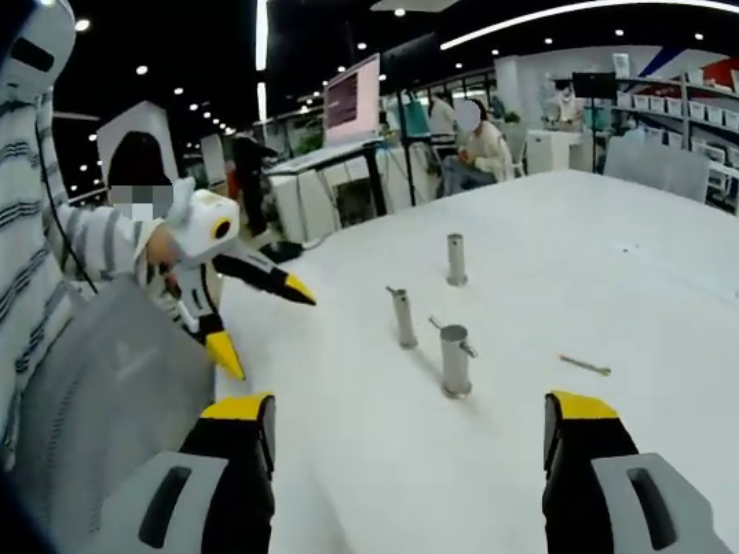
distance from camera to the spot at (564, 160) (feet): 9
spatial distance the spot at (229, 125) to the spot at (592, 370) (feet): 21
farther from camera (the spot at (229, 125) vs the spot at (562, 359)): spot at (229, 125)
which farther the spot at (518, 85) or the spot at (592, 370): spot at (518, 85)
